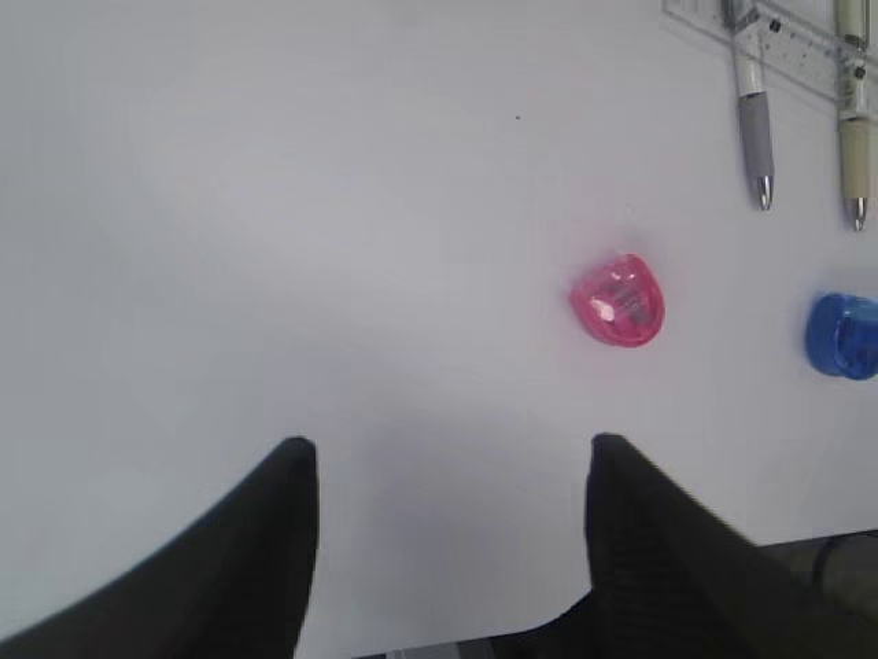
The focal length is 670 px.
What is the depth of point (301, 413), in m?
0.31
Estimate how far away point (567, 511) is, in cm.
32.9
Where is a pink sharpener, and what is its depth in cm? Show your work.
Pixel: (620, 298)
Endpoints: (599, 264), (640, 346)
Apparent size = √((640 - 599)² + (346 - 264)²) = 92 px
Physical size ≈ 4.3 cm
Distance from the camera = focal length × physical size / apparent size = 670 × 4.3 / 92 = 31.3 cm
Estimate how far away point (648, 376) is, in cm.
33.2
